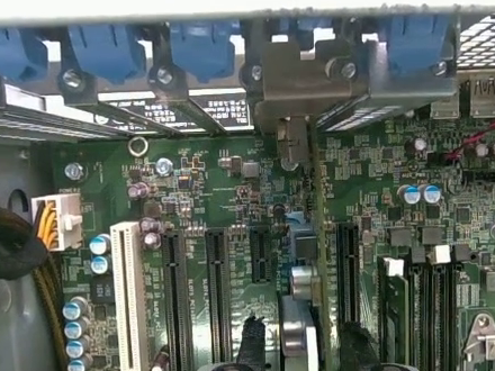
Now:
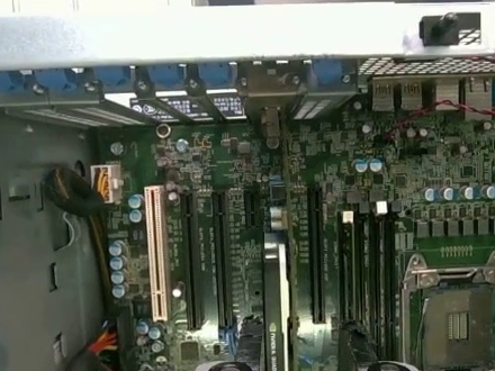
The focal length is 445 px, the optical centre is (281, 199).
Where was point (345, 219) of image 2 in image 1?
[393, 271]
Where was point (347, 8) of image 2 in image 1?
out of view
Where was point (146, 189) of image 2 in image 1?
[113, 229]
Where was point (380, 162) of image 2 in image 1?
[438, 189]
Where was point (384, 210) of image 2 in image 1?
[446, 258]
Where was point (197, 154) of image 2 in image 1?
[185, 179]
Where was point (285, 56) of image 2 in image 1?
[359, 7]
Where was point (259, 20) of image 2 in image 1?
out of view
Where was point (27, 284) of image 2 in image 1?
out of view
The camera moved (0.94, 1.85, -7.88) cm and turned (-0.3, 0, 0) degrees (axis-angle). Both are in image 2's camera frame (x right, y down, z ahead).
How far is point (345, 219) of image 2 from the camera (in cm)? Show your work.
Match in image 1: (393, 271)
Lens distortion: small
Without the rotation = (393, 271) rotated by (0.3, 0, 0) degrees = (393, 269)
Parallax in y = 269 - 219 = 50 px
Pixels from centre = 269 - 199 = 70 px
Depth = (focal length × move down - pixels from centre × move ahead) / parallax = (445 × 1.85 - 70 × (-7.88)) / 50 = (823.25 - (-551.6)) / 50 = 1374.85 / 50 = 27.5 cm
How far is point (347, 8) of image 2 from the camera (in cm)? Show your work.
Match in image 1: out of view, so can't triangulate
Estimated depth ≈ 13.6 cm
